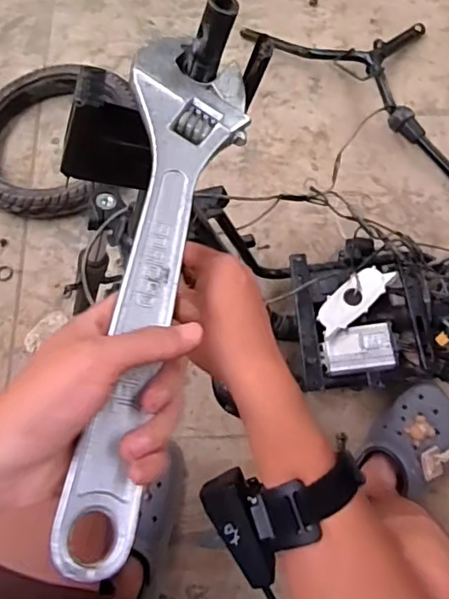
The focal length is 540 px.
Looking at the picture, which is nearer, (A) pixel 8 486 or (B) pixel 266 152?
(A) pixel 8 486

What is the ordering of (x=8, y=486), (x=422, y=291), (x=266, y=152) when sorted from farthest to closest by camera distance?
(x=266, y=152), (x=422, y=291), (x=8, y=486)

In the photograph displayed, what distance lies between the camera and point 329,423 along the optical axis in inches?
34.14

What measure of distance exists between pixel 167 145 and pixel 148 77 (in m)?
0.055

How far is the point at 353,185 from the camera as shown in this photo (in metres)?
1.010

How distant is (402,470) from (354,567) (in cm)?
45.7

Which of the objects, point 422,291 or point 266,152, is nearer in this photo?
point 422,291

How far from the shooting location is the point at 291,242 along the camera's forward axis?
3.237 ft

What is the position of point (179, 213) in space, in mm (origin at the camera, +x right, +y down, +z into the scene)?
(-29, -60, 356)

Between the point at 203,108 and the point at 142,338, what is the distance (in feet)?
0.614

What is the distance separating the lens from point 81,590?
20.29 inches

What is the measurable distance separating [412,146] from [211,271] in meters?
0.785

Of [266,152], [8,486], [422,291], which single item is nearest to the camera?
[8,486]

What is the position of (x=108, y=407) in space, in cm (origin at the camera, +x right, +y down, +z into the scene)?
(-6.2, 5.6, 30.5)

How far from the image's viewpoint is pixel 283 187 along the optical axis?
3.360 ft

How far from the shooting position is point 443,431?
801 mm

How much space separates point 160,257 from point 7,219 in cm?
82.5

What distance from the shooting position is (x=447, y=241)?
3.114ft

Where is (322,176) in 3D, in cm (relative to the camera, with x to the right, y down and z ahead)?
(19.2, -24.4, 102.4)

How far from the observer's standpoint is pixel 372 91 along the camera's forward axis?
1.074 m

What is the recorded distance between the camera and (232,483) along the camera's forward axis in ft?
1.254

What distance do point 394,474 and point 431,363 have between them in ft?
0.556
